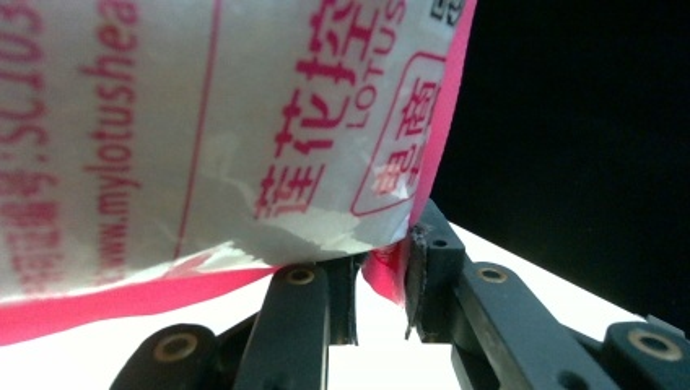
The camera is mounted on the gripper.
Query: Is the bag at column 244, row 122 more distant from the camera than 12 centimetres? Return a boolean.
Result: False
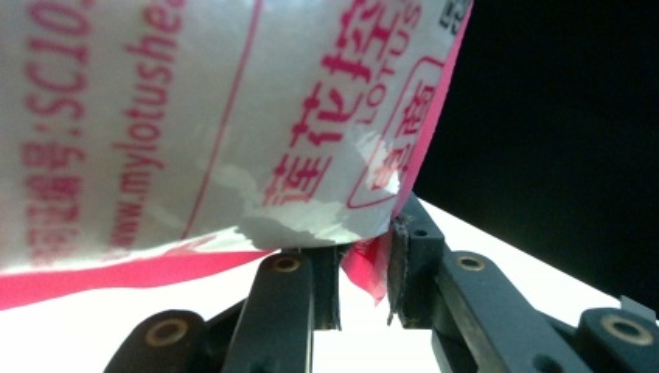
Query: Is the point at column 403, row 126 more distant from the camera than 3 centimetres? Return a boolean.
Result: True
